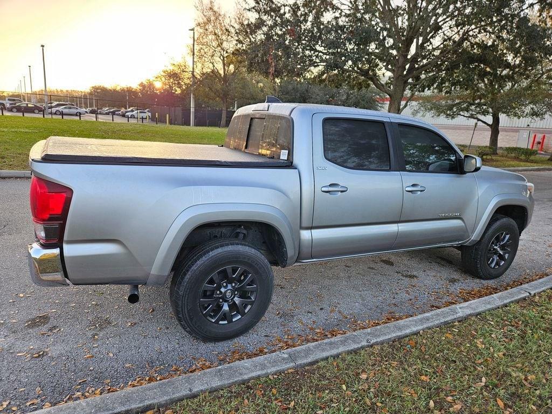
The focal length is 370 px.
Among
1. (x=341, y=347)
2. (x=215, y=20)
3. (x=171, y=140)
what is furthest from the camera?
(x=215, y=20)

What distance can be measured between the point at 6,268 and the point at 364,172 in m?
3.89

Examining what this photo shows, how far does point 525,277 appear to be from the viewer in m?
4.73

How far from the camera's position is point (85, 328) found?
3.06 meters

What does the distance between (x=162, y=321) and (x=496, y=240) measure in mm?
3898

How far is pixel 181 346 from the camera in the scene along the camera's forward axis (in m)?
2.93

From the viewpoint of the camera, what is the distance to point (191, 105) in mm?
36188

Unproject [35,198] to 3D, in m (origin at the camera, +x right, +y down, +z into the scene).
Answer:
(-1.52, -0.05, 2.35)

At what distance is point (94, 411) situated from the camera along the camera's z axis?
2.08 m

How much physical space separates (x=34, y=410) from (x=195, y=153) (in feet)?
7.12

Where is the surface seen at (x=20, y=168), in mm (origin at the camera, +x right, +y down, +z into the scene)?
(-6201, -936, 9070)

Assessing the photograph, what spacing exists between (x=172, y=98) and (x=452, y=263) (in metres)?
62.9

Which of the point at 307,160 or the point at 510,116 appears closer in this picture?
the point at 307,160

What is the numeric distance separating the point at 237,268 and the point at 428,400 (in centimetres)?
158

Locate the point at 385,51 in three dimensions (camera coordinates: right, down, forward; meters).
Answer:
(3.34, -4.76, 11.43)

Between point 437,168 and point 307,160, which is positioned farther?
point 437,168

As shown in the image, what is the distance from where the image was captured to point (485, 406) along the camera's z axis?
2.38 m

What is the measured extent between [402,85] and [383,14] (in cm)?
288

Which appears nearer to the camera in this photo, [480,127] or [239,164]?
[239,164]

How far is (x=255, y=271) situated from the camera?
2.94 meters

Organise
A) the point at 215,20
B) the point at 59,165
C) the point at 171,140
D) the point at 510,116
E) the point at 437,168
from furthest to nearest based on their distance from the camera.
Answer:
1. the point at 215,20
2. the point at 510,116
3. the point at 171,140
4. the point at 437,168
5. the point at 59,165

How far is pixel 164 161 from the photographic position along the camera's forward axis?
8.49 ft

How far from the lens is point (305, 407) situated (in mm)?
2270
